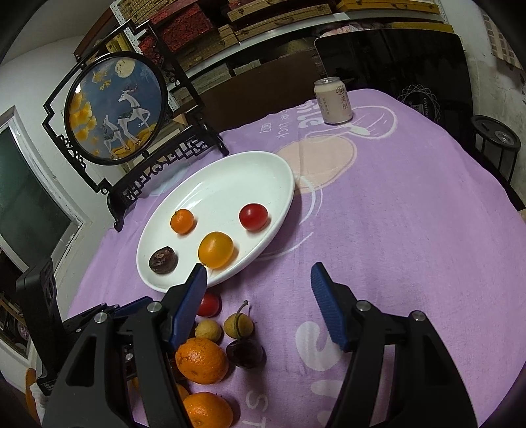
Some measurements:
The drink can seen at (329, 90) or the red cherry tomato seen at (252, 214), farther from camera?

the drink can

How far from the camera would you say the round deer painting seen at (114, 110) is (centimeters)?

approx. 35.8 centimeters

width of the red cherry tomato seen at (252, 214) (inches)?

approx. 1.2 inches

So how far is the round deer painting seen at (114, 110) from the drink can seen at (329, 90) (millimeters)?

approx. 498 millimeters

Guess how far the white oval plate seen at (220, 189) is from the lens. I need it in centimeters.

approx. 34.2 centimeters

